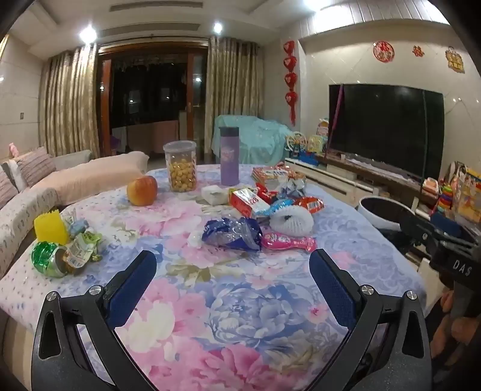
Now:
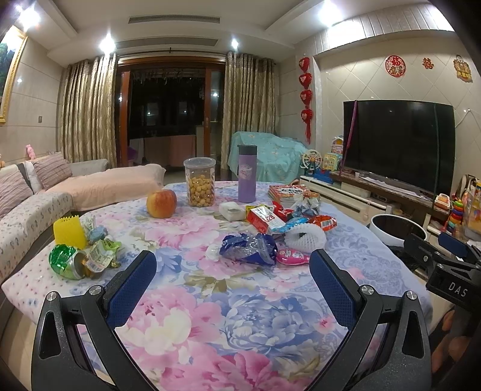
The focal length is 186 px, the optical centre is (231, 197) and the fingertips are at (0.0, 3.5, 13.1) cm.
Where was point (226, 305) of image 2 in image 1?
[211, 295]
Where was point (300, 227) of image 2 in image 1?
[286, 209]
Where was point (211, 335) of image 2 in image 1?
[196, 329]
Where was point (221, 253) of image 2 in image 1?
[204, 240]
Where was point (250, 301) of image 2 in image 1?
[235, 290]
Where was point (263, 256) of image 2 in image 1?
[247, 241]
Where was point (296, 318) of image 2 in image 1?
[286, 308]
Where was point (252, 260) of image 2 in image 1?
[236, 245]
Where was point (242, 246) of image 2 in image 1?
[225, 231]
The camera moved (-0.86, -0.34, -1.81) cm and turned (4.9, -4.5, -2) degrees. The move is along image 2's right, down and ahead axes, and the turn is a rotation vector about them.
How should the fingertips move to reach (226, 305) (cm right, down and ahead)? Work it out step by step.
Same point in image 1: (211, 295)
Lens distortion: too large to triangulate
Estimated depth ~ 22.9 cm
Right of the camera ~ -0.7 cm
Down from the camera ~ 15.1 cm
Offset = (right, down, depth) - fingertips = (-0.7, 15.1, 22.9) - (0.0, 3.5, 13.1) = (-0.7, 11.6, 9.8) cm
Between the fingers? no
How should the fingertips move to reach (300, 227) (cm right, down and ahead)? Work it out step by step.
Same point in image 1: (286, 209)
Lens distortion: small
Corrected for the turn = (286, 209) rotated by (-4.9, 4.5, 2) degrees = (302, 228)
Shift in x = 302 - 300 = 2 px, too small to triangulate
Estimated depth ~ 35.0 cm
Right of the camera ~ 13.8 cm
Down from the camera ~ 5.9 cm
Offset = (right, down, depth) - fingertips = (13.8, 5.9, 35.0) - (0.0, 3.5, 13.1) = (13.8, 2.4, 21.9) cm
Between the fingers? no
